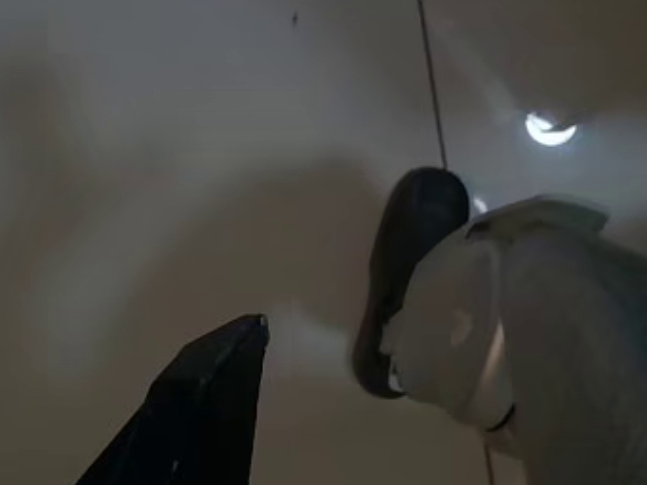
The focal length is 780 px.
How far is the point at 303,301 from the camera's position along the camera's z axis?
0.651m

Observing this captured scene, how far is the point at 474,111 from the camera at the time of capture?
0.613m

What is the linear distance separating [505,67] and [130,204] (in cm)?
31.9

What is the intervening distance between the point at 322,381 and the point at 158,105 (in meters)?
0.260

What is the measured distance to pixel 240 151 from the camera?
63.2 centimetres

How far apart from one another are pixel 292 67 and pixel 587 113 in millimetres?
237

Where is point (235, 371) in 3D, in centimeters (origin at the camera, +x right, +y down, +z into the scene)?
(-1.1, 1.6, 9.6)

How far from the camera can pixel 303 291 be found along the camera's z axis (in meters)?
0.650

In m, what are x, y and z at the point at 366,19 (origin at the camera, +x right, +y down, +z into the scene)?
(0.034, -0.174, 0.610)

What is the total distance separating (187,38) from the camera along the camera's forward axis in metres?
0.621

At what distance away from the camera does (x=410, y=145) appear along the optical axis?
62.2 cm

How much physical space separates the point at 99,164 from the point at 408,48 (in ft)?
0.854

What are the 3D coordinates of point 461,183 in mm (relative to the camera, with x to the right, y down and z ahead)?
(112, -48, 622)

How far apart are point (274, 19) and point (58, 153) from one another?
0.200m

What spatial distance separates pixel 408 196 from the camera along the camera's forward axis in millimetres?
613

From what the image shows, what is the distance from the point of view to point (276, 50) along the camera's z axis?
618 mm

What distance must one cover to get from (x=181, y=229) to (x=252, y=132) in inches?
3.85

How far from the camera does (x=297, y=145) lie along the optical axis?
629 millimetres
